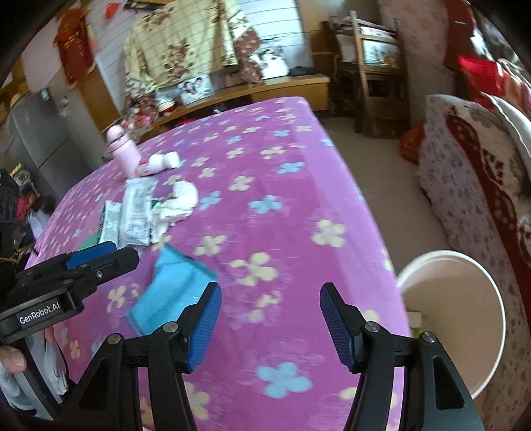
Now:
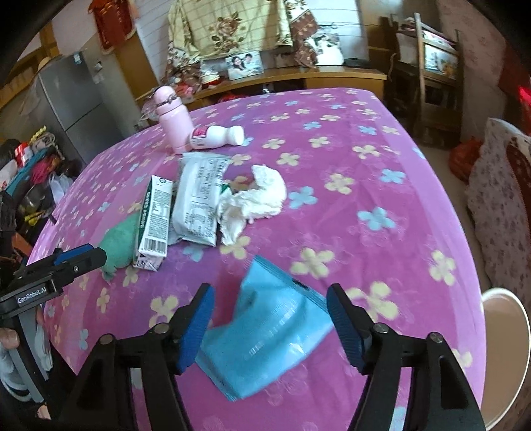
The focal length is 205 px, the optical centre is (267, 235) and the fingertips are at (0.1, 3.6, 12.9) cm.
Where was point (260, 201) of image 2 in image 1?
[174, 207]
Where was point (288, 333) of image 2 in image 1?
[181, 293]
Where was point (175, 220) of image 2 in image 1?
[121, 230]
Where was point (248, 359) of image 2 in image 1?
[154, 314]
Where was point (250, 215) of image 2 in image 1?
[168, 219]
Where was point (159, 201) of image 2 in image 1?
[110, 218]
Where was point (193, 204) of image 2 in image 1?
[133, 217]
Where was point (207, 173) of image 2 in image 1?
[140, 193]
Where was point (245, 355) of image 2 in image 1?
[152, 313]
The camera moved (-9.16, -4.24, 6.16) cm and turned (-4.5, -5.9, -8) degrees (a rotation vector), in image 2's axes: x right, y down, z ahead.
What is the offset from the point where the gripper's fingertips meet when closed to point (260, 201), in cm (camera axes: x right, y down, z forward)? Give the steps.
Match in image 1: (174, 207)
Lens distortion: too large to triangulate
Estimated depth ≈ 22.1 cm
Right of the camera = (x - centre x) × depth / focal length = (260 - 267) × 22.1 / 205 = -0.8 cm
Down from the camera = (y - centre y) × depth / focal length = (201 - 235) × 22.1 / 205 = -3.7 cm
From the fingertips = (right, down, depth) - fingertips = (-0.8, -3.7, 22.1) - (0.1, 3.6, 12.9) = (-0.9, -7.3, 9.2) cm
Would closing now pinch that exact spot? no
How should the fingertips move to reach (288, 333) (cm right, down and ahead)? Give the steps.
Match in image 1: (181, 293)
Lens distortion: too large to triangulate
Estimated depth ≈ 14.5 cm
Right of the camera ≈ 1.6 cm
Down from the camera ≈ 7.6 cm
From the fingertips = (right, down, depth) - fingertips = (1.6, 7.6, 14.5) - (0.1, 3.6, 12.9) = (1.5, 4.0, 1.6) cm
Would closing now pinch that exact spot? no
